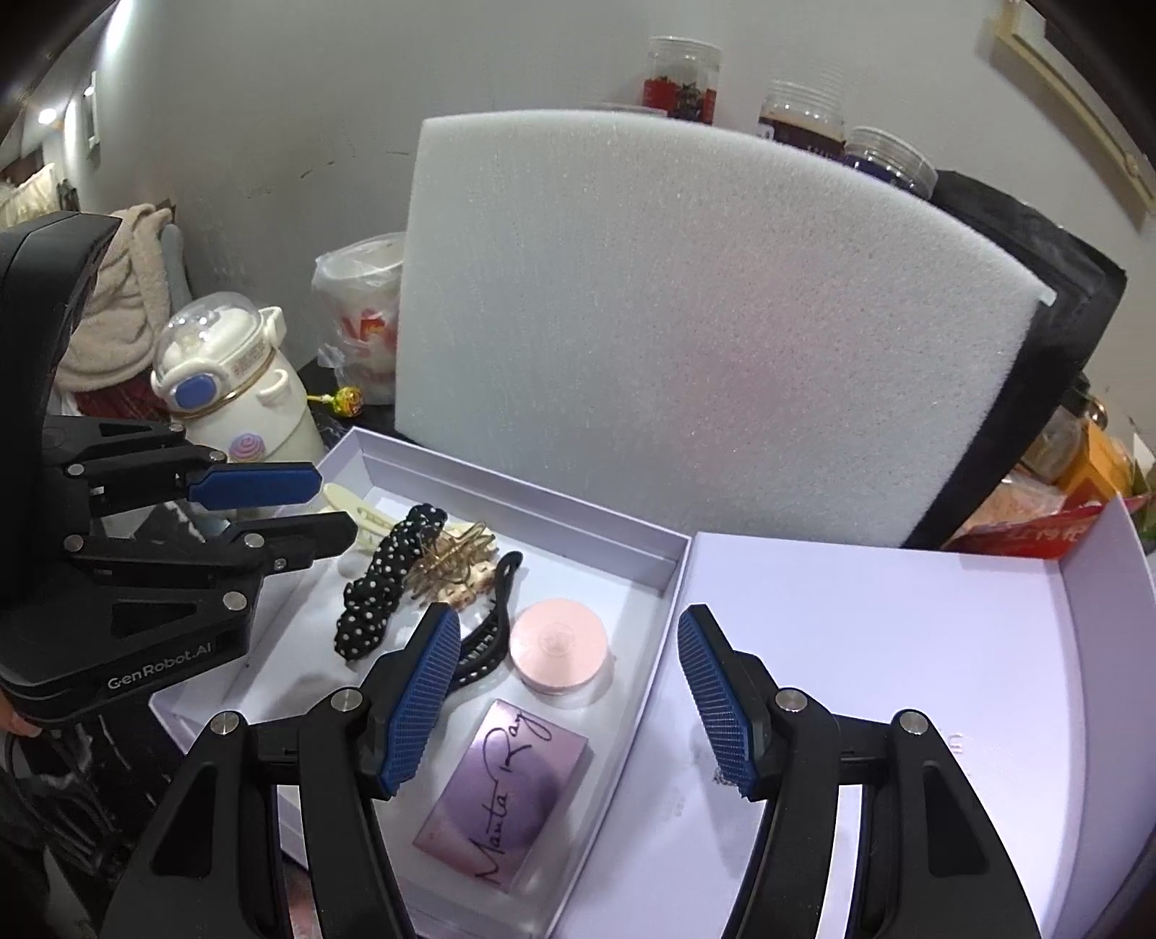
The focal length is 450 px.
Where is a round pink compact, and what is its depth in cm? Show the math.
Pixel: (557, 643)
Endpoints: (511, 658), (606, 634)
Span in pixels = sqrt((606 - 511)^2 + (658 - 634)^2) = 98 px
Actual span ≈ 5.0 cm
Depth = focal length * actual span / span in pixels = 450 * 5.0 / 98 = 23.0 cm
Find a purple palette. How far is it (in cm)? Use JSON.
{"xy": [506, 790], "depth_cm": 17.0}
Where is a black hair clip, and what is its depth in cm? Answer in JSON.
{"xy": [488, 629], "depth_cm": 22.5}
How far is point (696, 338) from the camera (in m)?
0.187
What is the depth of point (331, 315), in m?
0.304
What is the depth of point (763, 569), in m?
0.193
